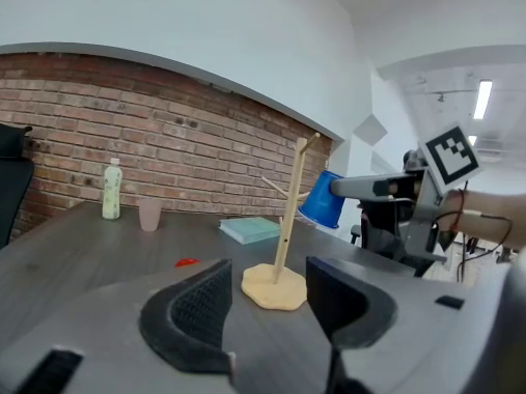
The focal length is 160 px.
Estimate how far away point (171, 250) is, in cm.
37.7
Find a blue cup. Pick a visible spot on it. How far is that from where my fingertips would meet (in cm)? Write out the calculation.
Where the fingertips would meet: at (278, 251), depth ~ 11.0 cm
Blue cup: at (322, 207), depth ~ 20.8 cm
Forward = object depth - fingertip depth = 20.8 - 11.0 = 9.8 cm
Right of the fingertips ~ 6.7 cm
Down from the fingertips ~ -1.4 cm
Straight-line distance = sqrt(forward**2 + right**2 + down**2) = sqrt(9.8**2 + 6.7**2 + (-1.4)**2) = 12.0 cm
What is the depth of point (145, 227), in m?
0.437
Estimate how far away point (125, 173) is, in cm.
57.0
